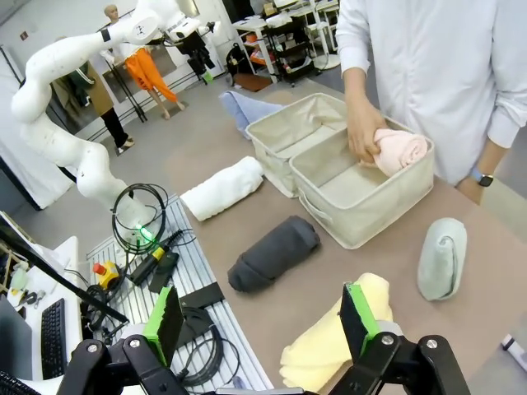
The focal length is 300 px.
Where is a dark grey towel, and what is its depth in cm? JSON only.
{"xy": [291, 242], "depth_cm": 61.9}
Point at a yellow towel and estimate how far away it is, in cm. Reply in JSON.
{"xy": [317, 354], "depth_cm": 43.4}
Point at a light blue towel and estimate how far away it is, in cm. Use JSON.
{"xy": [248, 110], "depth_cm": 97.6}
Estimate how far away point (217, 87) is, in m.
3.84
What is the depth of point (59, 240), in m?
2.56
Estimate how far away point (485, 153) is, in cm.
57.8
